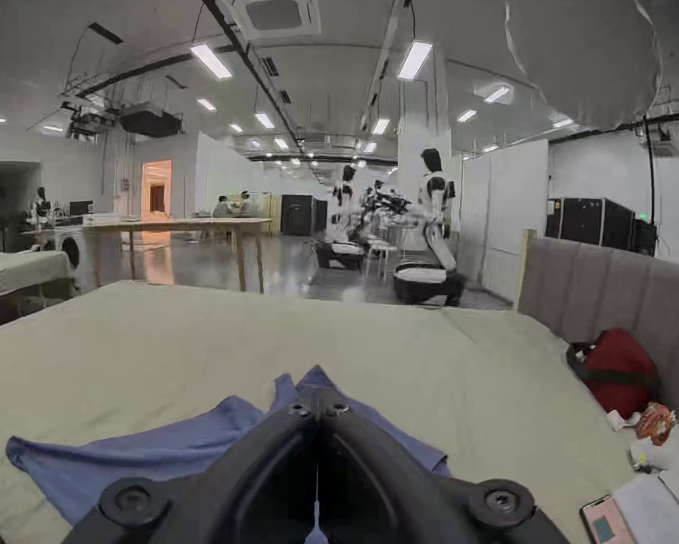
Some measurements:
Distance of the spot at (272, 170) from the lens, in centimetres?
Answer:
Estimated at 795.5 centimetres.
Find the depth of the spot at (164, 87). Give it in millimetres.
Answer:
I'd estimate 5500 millimetres.
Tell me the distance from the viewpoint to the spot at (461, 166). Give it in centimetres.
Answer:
It's 378.9 centimetres away.
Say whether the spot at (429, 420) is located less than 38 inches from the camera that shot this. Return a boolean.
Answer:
True
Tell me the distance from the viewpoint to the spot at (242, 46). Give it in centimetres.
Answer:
The depth is 320.6 centimetres.
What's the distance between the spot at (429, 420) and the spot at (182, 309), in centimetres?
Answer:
roughly 85.9 centimetres
